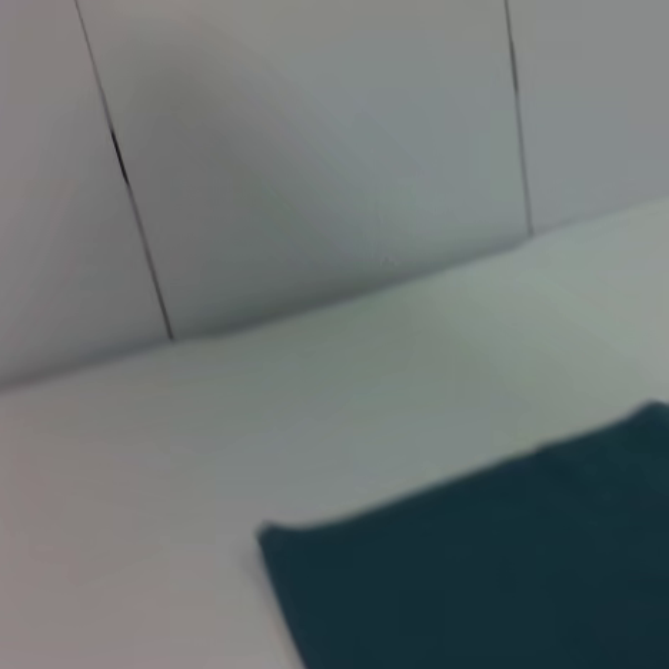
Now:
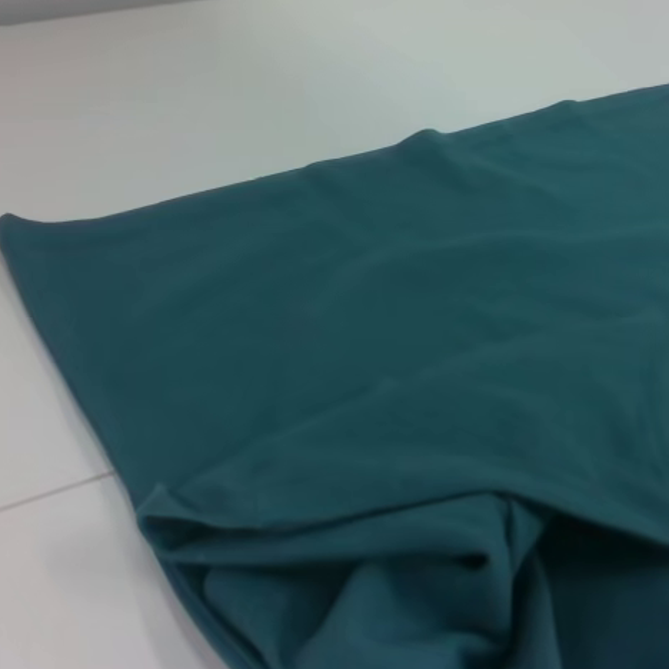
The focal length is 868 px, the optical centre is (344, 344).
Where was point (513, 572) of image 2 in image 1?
out of view
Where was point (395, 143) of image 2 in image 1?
[621, 417]
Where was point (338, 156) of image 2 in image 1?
[563, 434]
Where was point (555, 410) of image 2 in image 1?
out of view
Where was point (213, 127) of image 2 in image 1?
[435, 408]
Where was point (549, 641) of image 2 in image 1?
out of view
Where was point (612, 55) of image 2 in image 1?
out of view
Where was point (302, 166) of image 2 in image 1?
[529, 448]
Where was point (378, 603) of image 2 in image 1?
out of view
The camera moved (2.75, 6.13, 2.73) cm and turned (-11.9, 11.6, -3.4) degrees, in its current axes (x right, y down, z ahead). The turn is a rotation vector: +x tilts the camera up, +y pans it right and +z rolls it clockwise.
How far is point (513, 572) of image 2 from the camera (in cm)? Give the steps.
In image 1: out of view, so can't triangulate
Depth by eye: about 27.8 cm
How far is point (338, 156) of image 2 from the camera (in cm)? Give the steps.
In image 1: (563, 434)
Lens distortion: small
Corrected for the turn = (563, 434) rotated by (11.9, -11.6, 3.4) degrees = (382, 260)
Shift in y = 260 - 156 = 104 px
Pixels from centre = 260 - 344 = -84 px
Depth = (focal length * move down - pixels from centre * move ahead) / shift = (868 * 6.13 - (-84) * 2.73) / 104 = (5320.84 - (-229.32)) / 104 = 5550.16 / 104 = 53.4 cm
